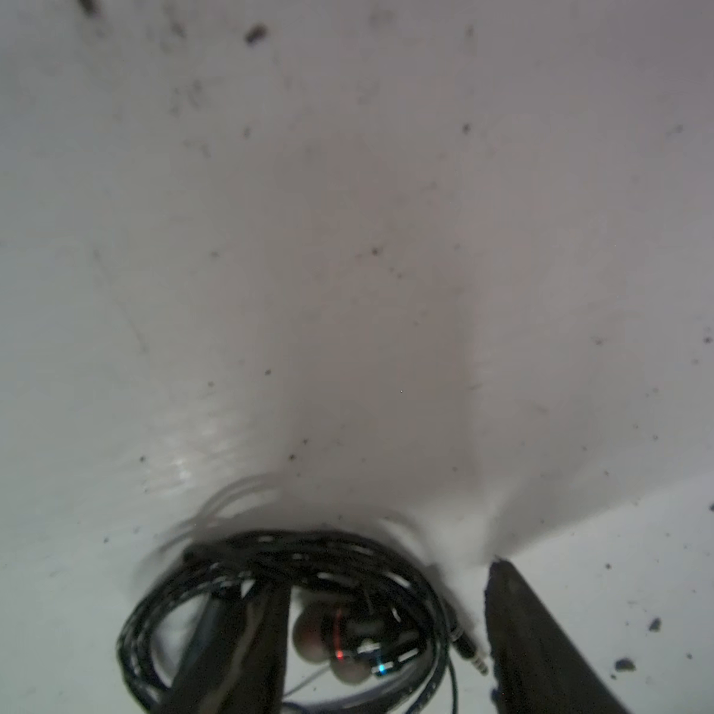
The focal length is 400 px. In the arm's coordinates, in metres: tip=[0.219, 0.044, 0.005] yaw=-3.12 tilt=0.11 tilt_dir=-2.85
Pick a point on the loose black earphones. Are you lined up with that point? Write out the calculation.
Loose black earphones: pixel (319, 633)
Where the gripper would land: (383, 583)
Error right in the picture ≈ -0.015 m
Error up in the picture ≈ -0.009 m
Picture right, in the arm's axes = (cos(yaw), sin(yaw)) = (cos(-3.12), sin(-3.12)) = (-1.000, -0.022)
Picture up, in the arm's axes = (-sin(yaw), cos(yaw)) = (0.022, -1.000)
Move = error right * picture right + error up * picture up = -0.015 * (-1.000, -0.022) + (-0.009) * (0.022, -1.000) = (0.015, 0.009) m
New position = tip + move = (0.219, 0.044) + (0.015, 0.009) = (0.234, 0.053) m
Length of the move = sqrt(0.015^2 + 0.009^2) = 0.017 m
Lined up (within 0.02 m)? 0.017 < 0.02, so yes
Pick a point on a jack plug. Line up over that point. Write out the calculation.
Jack plug: pixel (470, 653)
Where the gripper would land: (383, 583)
Error right in the picture ≈ 0.025 m
Error up in the picture ≈ -0.033 m
Picture right, in the arm's axes = (cos(yaw), sin(yaw)) = (cos(-3.12), sin(-3.12)) = (-1.000, -0.022)
Picture up, in the arm's axes = (-sin(yaw), cos(yaw)) = (0.022, -1.000)
Move = error right * picture right + error up * picture up = 0.025 * (-1.000, -0.022) + (-0.033) * (0.022, -1.000) = (-0.026, 0.032) m
New position = tip + move = (0.219, 0.044) + (-0.026, 0.032) = (0.193, 0.076) m
Length of the move = sqrt((-0.026)^2 + 0.032^2) = 0.041 m
Lined up before the move (within 0.02 m)? 0.041 >= 0.02, so no
